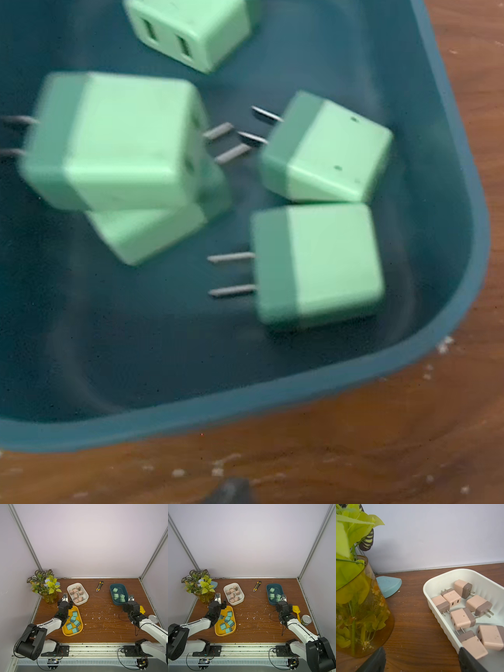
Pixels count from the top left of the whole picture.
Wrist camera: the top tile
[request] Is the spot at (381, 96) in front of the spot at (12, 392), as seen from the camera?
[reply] No.
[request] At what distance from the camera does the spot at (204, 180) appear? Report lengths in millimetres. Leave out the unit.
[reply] 242
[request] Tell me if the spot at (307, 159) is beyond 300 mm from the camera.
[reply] No.
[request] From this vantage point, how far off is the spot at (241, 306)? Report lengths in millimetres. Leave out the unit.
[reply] 244
